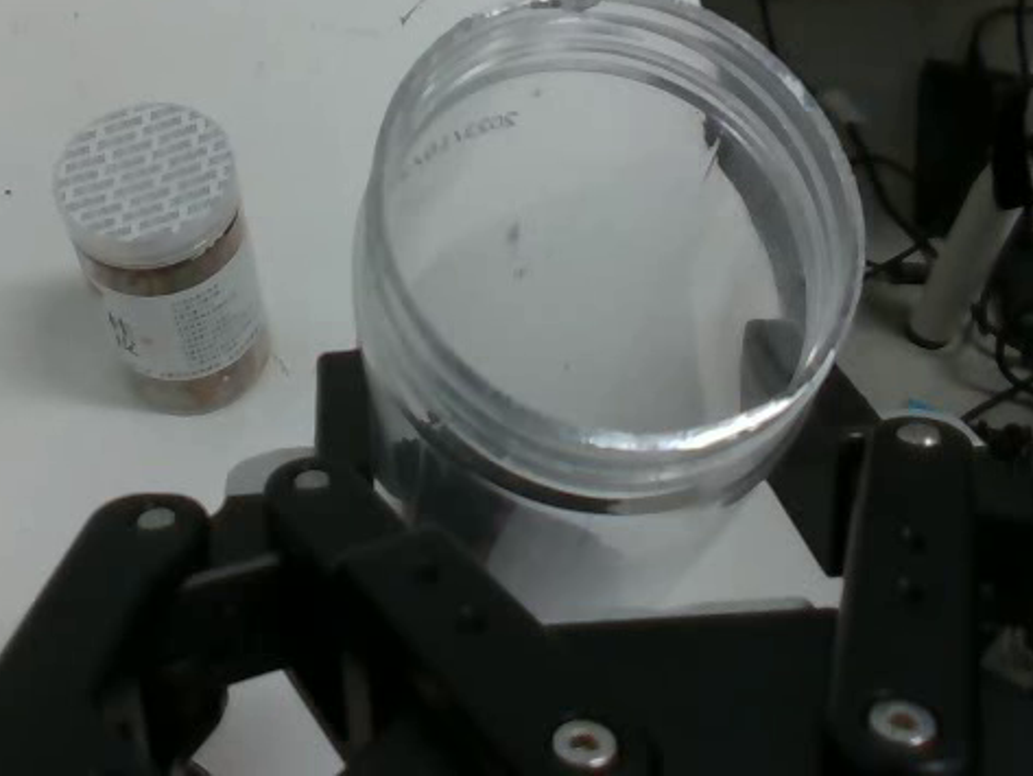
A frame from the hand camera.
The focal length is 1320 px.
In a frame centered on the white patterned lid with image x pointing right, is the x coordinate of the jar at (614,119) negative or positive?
Positive.
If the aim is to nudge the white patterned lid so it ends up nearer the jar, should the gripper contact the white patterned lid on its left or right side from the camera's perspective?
Left.
